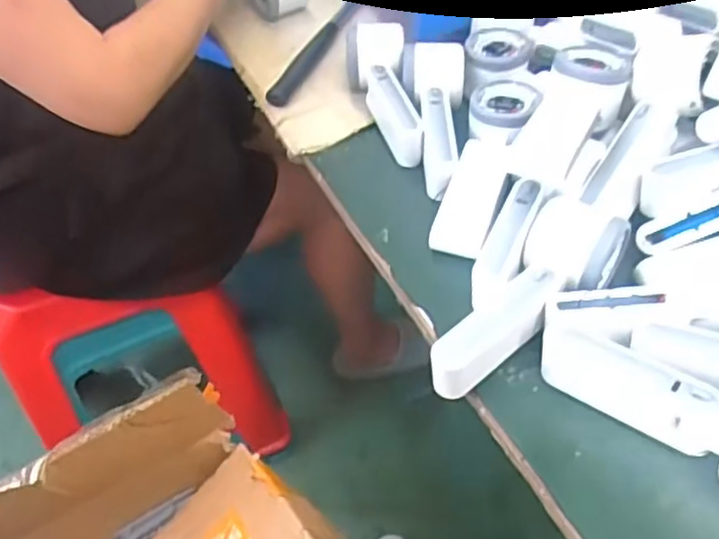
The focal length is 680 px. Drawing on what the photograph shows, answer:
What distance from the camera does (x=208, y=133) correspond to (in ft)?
2.507

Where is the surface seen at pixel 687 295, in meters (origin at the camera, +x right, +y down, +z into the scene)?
(0.208, 0.016, 0.430)

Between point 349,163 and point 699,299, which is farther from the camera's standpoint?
point 349,163

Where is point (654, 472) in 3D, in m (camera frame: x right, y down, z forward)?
(0.165, 0.114, 0.380)

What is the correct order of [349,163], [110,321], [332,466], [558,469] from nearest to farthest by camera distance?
[558,469], [349,163], [110,321], [332,466]

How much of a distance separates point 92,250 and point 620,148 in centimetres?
53.1

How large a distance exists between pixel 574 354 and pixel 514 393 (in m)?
0.045

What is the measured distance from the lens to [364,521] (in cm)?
115.5

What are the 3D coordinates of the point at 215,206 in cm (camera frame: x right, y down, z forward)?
(-16.8, -7.4, 78.9)

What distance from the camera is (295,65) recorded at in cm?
68.7

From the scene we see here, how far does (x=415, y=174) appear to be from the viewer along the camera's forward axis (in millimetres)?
570

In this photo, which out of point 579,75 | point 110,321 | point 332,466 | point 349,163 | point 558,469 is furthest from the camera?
point 332,466

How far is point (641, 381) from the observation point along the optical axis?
0.390 metres

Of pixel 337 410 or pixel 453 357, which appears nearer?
pixel 453 357

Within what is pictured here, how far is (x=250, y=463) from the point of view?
0.634 meters

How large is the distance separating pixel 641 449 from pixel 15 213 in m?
0.597

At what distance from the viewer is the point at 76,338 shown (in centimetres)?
84.7

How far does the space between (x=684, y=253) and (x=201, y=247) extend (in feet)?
1.808

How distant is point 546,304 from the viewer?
42.3cm

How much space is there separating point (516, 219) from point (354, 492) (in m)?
0.839

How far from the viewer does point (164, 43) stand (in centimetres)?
62.4

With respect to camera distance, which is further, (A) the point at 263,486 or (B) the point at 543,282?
(A) the point at 263,486

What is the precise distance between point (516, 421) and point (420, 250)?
0.521ft
